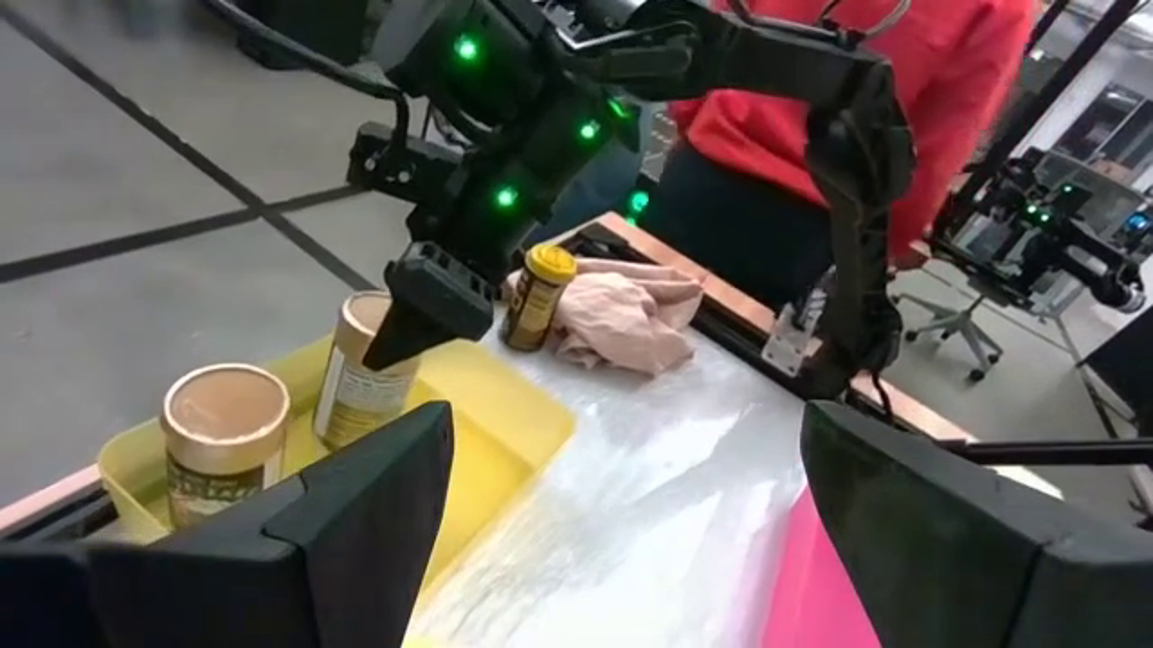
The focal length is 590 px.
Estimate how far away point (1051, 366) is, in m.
3.653
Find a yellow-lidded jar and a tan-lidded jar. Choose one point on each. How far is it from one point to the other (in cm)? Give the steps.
Yellow-lidded jar: pixel (550, 263), depth ≈ 55.3 cm
Tan-lidded jar: pixel (226, 404), depth ≈ 31.0 cm
Offset in the image plane ≈ 19.1 cm
Depth offset = 55.3 - 31.0 = 24.3 cm
Total distance = √(offset in the image plane² + depth offset²) = √(19.1² + 24.3²) = 30.9 cm
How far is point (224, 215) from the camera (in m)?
1.930
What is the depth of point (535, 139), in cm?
32.2
